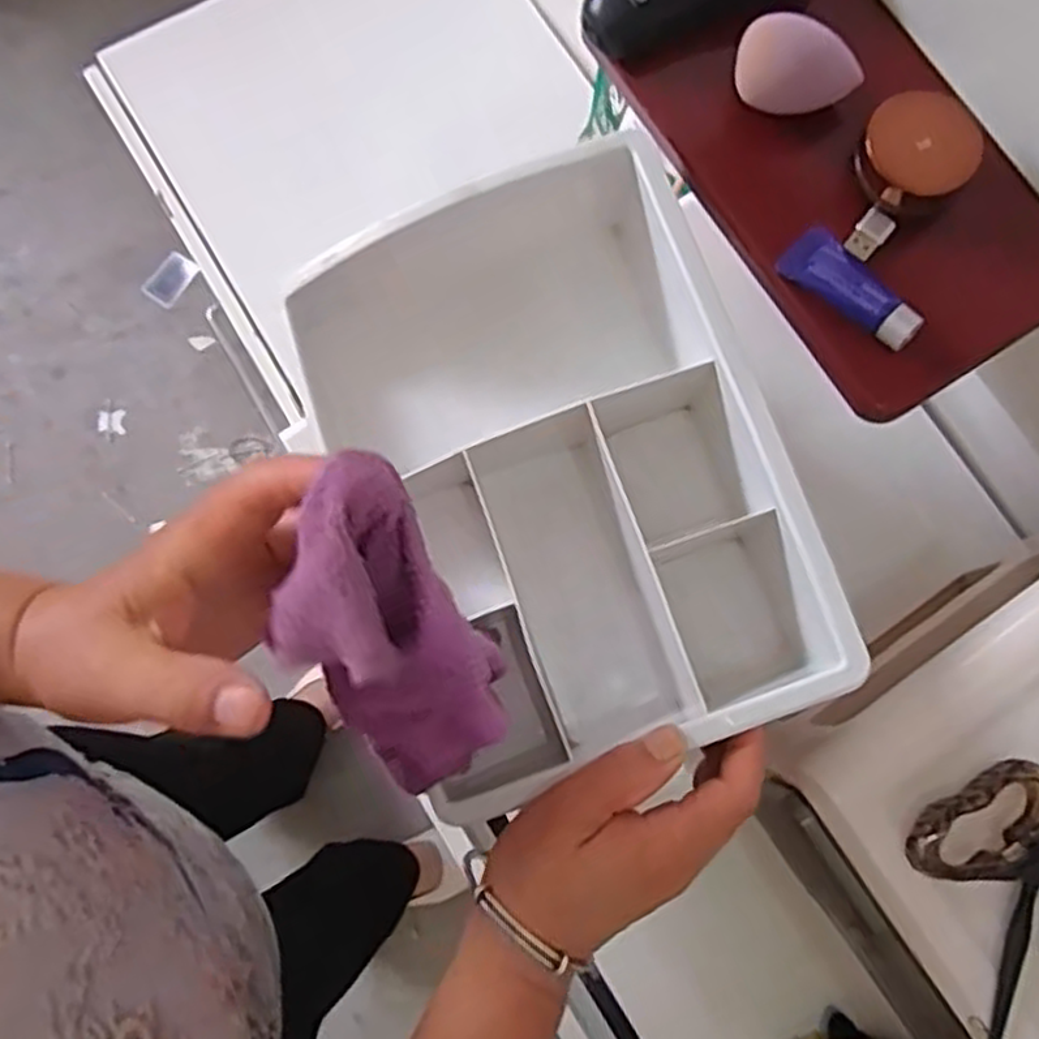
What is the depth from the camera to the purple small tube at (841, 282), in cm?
39.8
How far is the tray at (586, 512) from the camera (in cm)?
42.1
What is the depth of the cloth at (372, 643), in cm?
29.4
